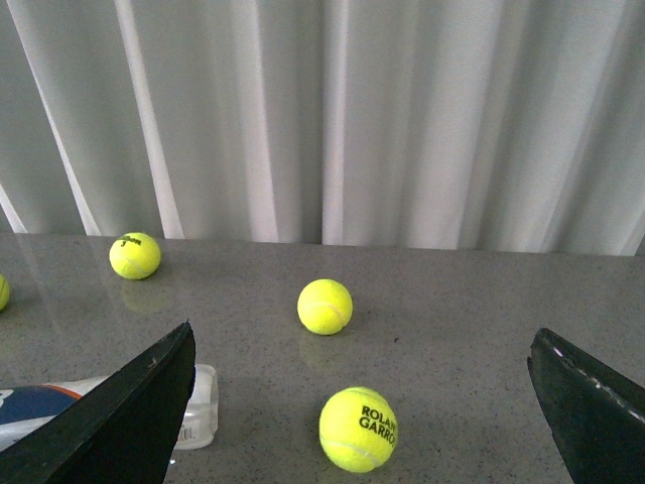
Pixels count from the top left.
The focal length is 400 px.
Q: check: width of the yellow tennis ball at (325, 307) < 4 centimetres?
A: No
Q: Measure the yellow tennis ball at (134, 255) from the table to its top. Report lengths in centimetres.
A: It's 6.4 centimetres tall.
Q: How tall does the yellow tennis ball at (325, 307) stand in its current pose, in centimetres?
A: It stands 6.3 centimetres high.
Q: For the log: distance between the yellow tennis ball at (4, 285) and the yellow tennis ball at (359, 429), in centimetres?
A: Around 49.0 centimetres, point to point.
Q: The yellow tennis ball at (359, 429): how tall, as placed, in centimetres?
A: Its top is 7.0 centimetres up.
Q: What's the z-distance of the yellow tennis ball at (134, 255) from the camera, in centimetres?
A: The depth is 57.5 centimetres.
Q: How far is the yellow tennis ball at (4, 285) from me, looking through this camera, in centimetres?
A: Its depth is about 51.2 centimetres.
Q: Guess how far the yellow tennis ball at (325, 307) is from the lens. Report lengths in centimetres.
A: About 47.3 centimetres.
